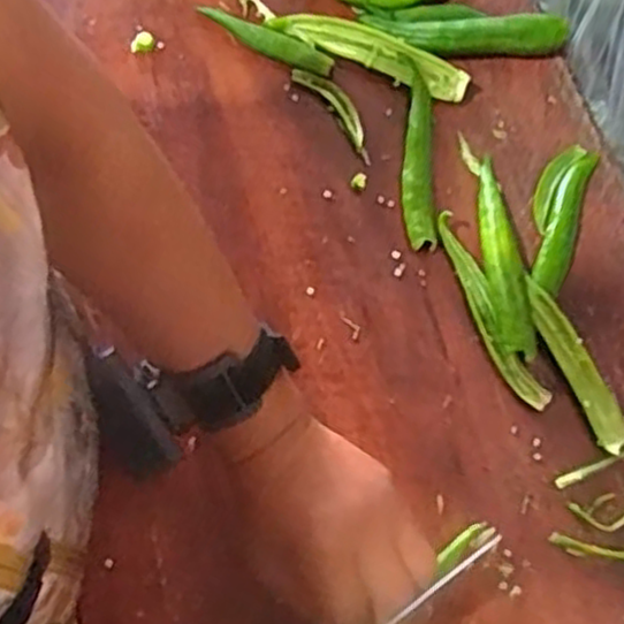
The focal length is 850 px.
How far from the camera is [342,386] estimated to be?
19.82 inches

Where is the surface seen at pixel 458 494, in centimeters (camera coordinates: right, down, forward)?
(8.4, 10.5, 49.0)

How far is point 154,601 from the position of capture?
0.466m

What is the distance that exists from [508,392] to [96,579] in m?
0.255

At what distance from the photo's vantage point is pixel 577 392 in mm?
500

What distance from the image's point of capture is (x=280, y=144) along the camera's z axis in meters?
0.540

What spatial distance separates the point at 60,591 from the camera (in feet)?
1.297

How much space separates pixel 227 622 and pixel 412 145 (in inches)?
11.99

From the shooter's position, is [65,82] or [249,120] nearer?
[65,82]

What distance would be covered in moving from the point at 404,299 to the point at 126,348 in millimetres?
177

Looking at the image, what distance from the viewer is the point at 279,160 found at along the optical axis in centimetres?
53.7

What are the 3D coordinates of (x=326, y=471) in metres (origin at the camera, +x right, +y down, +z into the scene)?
(0.008, 0.082, 0.439)

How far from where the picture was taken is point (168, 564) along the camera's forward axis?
0.470m

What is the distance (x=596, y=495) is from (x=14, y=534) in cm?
33.1

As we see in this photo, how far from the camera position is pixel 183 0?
0.567 m

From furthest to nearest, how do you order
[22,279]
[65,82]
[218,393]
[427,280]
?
[427,280] → [218,393] → [65,82] → [22,279]

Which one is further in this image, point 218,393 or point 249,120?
point 249,120

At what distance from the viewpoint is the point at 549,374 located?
0.502m

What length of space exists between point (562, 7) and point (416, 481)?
1.108 ft

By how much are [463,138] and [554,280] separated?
0.110 meters

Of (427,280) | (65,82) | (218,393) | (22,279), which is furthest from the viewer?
(427,280)

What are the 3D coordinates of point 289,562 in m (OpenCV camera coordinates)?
(-0.011, 0.127, 0.436)

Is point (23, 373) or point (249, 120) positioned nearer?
point (23, 373)
